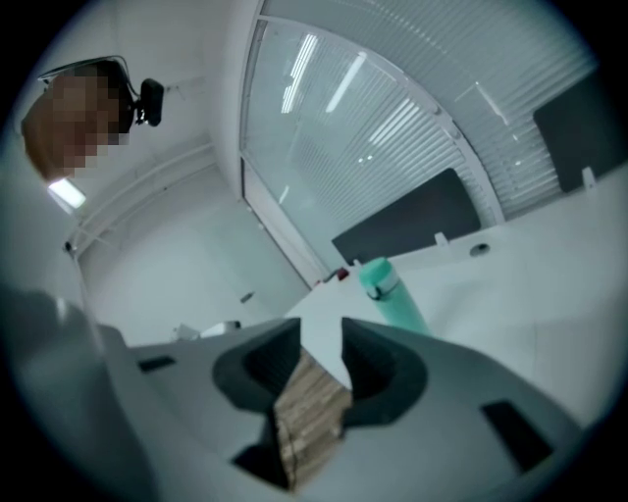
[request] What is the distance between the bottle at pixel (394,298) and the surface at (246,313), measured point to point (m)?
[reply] About 2.247 m.
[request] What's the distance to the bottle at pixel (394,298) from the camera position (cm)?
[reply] About 20.3 cm.
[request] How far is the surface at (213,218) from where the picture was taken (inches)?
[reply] About 82.1 in.
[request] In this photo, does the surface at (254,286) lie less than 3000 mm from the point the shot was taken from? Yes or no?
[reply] Yes.
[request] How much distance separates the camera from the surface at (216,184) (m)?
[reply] About 2.315 m.
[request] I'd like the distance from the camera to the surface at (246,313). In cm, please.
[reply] About 192.9 cm.
